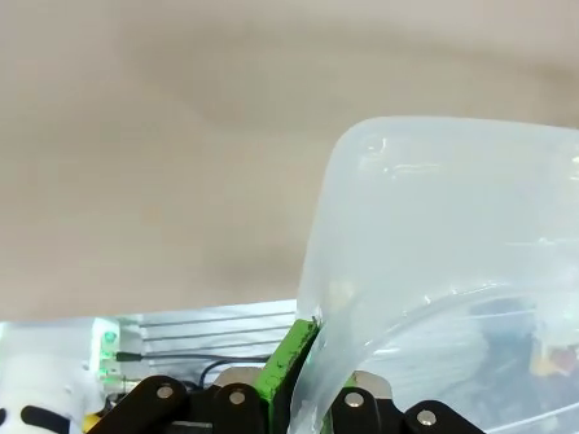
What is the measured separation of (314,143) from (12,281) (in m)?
0.285

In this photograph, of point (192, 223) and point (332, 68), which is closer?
point (332, 68)

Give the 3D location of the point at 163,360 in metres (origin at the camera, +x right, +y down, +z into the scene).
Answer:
(-0.185, 0.211, 0.654)

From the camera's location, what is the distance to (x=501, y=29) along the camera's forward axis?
311 millimetres

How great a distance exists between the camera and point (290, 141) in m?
0.338

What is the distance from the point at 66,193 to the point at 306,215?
0.621ft

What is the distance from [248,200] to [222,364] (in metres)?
0.413

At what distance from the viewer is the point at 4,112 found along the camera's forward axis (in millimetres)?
279

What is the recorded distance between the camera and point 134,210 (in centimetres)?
34.5

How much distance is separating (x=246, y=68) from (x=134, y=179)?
0.115 m

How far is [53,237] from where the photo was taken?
1.129ft

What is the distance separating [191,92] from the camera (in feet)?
0.992

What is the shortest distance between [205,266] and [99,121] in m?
0.153

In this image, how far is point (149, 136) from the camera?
1.031 feet

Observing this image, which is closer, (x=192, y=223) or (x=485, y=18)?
(x=485, y=18)

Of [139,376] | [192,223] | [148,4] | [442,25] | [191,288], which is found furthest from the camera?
[139,376]

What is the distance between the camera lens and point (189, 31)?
0.278m

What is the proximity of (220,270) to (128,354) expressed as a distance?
290 mm

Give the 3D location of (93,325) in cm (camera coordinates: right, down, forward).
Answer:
(-25.1, 13.8, 55.6)

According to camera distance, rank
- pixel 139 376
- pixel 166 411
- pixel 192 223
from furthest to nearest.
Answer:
1. pixel 139 376
2. pixel 192 223
3. pixel 166 411

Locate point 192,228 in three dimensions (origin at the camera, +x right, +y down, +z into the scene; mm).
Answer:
(-77, 9, 366)

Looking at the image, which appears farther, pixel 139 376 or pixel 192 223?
pixel 139 376

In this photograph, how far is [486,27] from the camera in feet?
1.012
